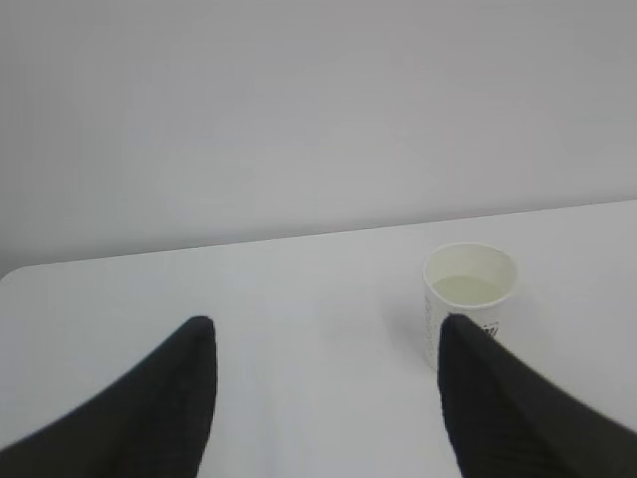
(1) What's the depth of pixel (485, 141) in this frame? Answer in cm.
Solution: 59 cm, roughly.
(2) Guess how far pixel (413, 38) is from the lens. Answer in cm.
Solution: That's 51 cm.
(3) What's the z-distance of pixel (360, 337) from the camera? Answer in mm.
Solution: About 470 mm.
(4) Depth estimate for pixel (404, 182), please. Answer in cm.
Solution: Pixel (404, 182) sits about 62 cm away.
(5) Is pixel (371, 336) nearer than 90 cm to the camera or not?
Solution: yes
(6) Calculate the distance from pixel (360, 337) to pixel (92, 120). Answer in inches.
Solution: That's roughly 15 in.
